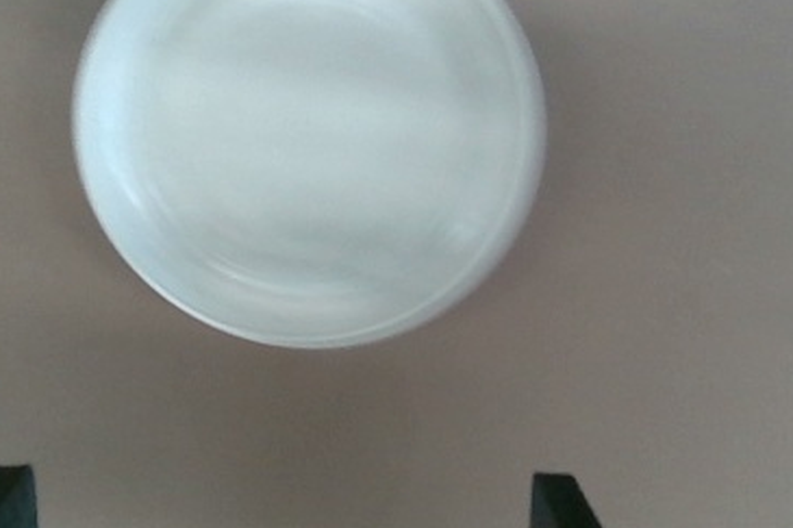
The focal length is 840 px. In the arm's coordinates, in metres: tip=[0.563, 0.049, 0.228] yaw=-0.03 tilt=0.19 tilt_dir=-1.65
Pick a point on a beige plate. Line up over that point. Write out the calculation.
Beige plate: at (309, 120)
Going straight down, the gripper lands at: (321, 159)
Error right in the picture ≈ -0.006 m
Error up in the picture ≈ 0.019 m
Picture right, in the arm's axes = (cos(yaw), sin(yaw)) = (cos(-0.03), sin(-0.03)) = (1.000, -0.030)
Picture up, in the arm's axes = (-sin(yaw), cos(yaw)) = (0.030, 1.000)
Move = error right × picture right + error up × picture up = -0.006 × (1.000, -0.030) + 0.019 × (0.030, 1.000) = (-0.005, 0.019) m
New position = tip + move = (0.563, 0.049) + (-0.005, 0.019) = (0.558, 0.068) m
Distance to move = √((-0.005)² + 0.019²) = 0.01965 m
Lined up before the move (within 0.02 m)? 0.01965 < 0.02, so yes
